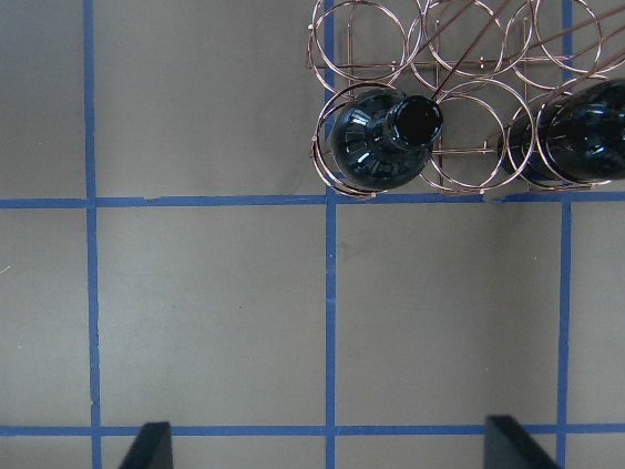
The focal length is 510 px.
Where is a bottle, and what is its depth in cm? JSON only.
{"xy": [386, 131], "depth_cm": 28.1}
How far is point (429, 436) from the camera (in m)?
0.531
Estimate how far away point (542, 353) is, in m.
0.524
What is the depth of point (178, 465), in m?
0.537
